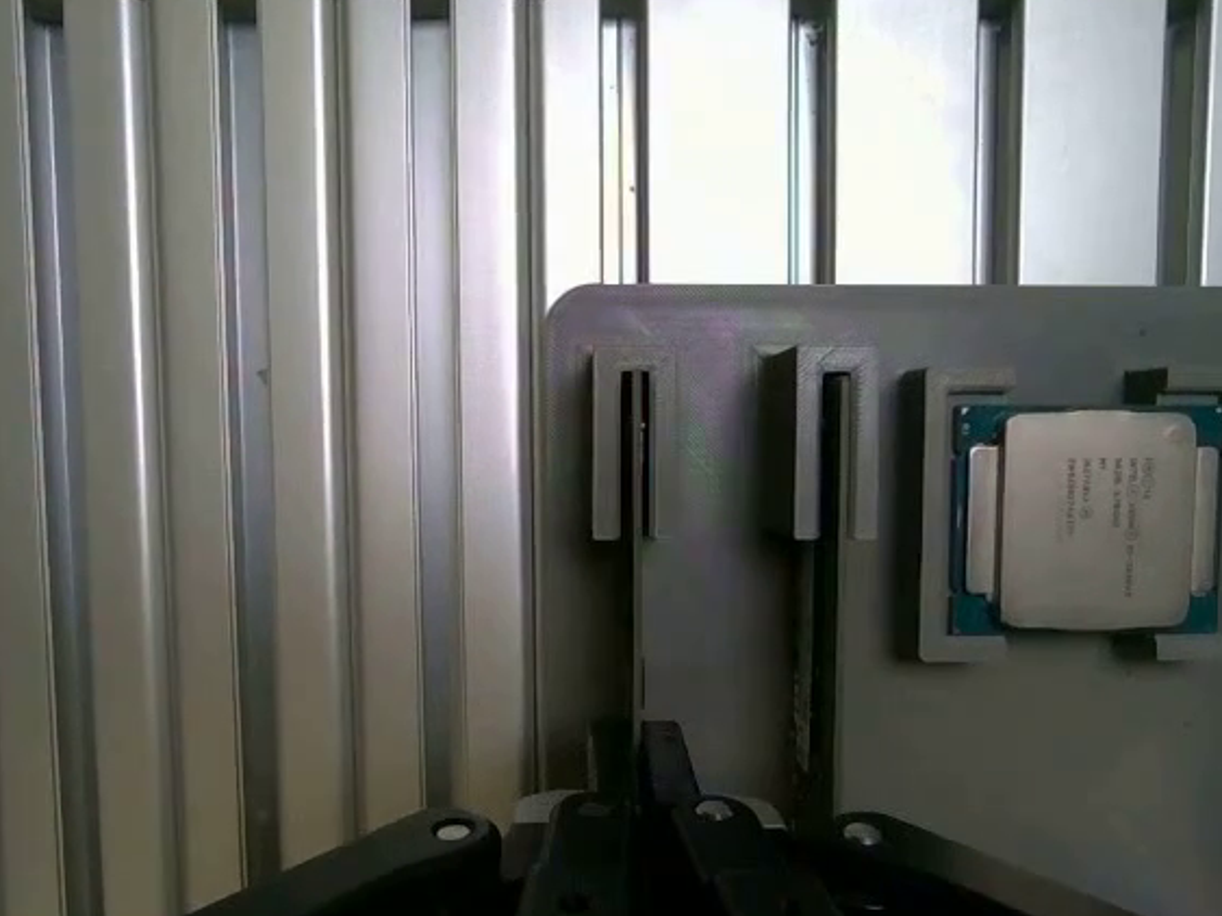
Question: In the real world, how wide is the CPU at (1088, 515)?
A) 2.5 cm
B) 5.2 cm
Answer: B

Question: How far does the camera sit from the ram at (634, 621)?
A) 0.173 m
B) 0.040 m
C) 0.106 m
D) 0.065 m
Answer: A

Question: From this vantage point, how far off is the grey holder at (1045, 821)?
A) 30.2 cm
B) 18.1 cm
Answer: B

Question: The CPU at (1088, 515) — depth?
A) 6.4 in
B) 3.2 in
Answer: A

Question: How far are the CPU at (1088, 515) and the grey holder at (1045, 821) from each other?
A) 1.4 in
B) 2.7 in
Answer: B

